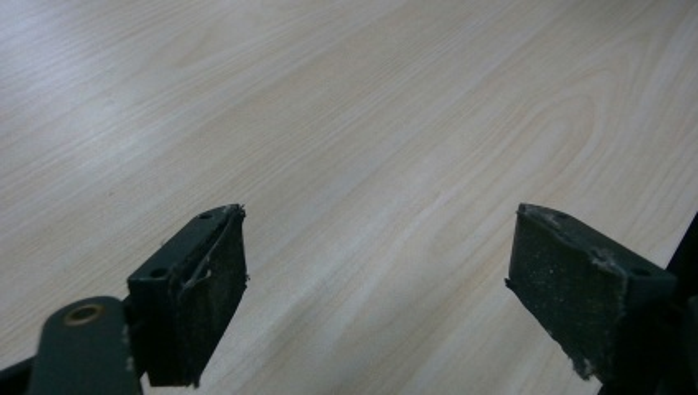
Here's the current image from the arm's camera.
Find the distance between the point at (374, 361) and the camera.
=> Around 0.116 meters.
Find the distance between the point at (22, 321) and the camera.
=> Around 0.126 meters.
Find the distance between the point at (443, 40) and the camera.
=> Around 0.216 meters.
